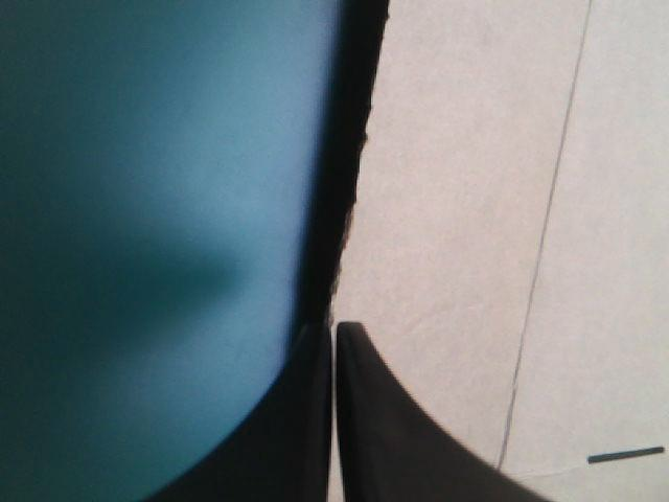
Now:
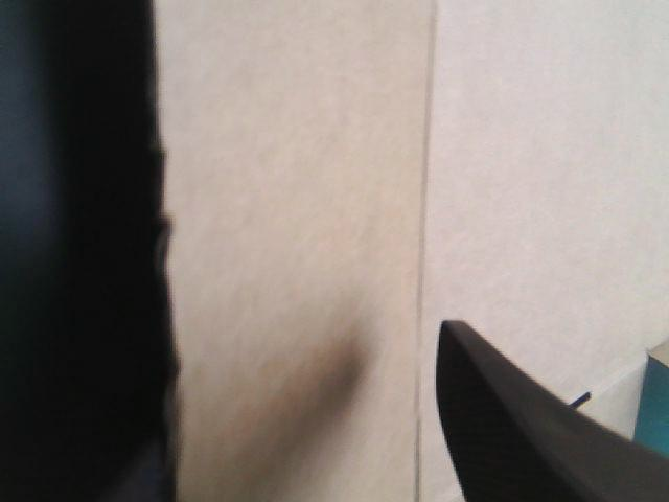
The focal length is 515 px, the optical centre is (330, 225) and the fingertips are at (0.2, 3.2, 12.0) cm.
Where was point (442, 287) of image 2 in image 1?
[550, 290]
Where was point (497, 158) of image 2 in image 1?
[607, 204]
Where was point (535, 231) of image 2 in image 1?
[632, 277]
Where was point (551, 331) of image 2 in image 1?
[635, 370]
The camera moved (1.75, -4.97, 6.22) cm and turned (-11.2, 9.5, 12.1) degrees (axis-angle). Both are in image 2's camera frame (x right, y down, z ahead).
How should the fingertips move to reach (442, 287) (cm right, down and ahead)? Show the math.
Match in image 1: (550, 290)
Lens distortion: small
With the camera's turn undone = (550, 290) rotated by (11.2, -9.5, -12.1) degrees = (453, 152)
Shift in y = 152 - 287 = -135 px
Pixels from centre = 152 - 225 = -73 px
Depth = (focal length · move down - pixels from centre · move ahead) / shift = (515 · (-4.97) - (-73) · 6.22) / (-135) = (-2559.55 - (-454.06)) / (-135) = -2105.49 / (-135) = 15.6 cm
Right of the camera = (x - centre x) · depth / focal length = (442 - 330) · 15.6 / 515 = 3.4 cm
Down from the camera = (y - centre y) · depth / focal length = (287 - 225) · 15.6 / 515 = 1.9 cm
Offset = (right, down, depth) - fingertips = (3.4, 1.9, 15.6) - (0.2, 3.2, 12.0) = (3.2, -1.3, 3.6) cm
Would the fingertips close on that exact spot? no
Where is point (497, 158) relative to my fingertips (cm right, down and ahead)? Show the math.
Match in image 1: (607, 204)
Lens distortion: small
With the camera's turn undone = (607, 204) rotated by (11.2, -9.5, -12.1) degrees = (493, 59)
Shift in y = 59 - 158 = -99 px
Pixels from centre = 59 - 225 = -166 px
Depth = (focal length · move down - pixels from centre · move ahead) / shift = (515 · (-4.97) - (-166) · 6.22) / (-99) = (-2559.55 - (-1032.52)) / (-99) = -1527.03 / (-99) = 15.4 cm
Right of the camera = (x - centre x) · depth / focal length = (497 - 330) · 15.4 / 515 = 5.0 cm
Down from the camera = (y - centre y) · depth / focal length = (158 - 225) · 15.4 / 515 = -2.0 cm
Offset = (right, down, depth) - fingertips = (5.0, -2.0, 15.4) - (0.2, 3.2, 12.0) = (4.8, -5.2, 3.4) cm
Would the fingertips close on that exact spot? no
